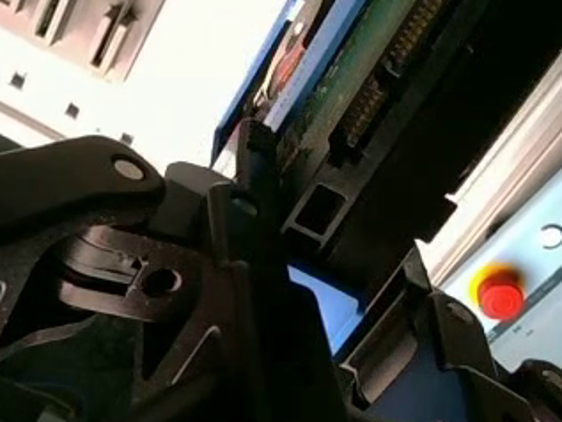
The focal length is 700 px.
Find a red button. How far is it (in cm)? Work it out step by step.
Location: (497, 293)
Opposite edges: (500, 272), (500, 320)
Size in pixels = 320 - 272 = 48 px
Actual size ≈ 3.1 cm
Depth = focal length * actual size / size in pixels = 700 * 3.1 / 48 = 45.2 cm
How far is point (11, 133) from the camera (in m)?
0.469
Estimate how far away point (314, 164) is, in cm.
12.8
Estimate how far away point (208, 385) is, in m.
0.087
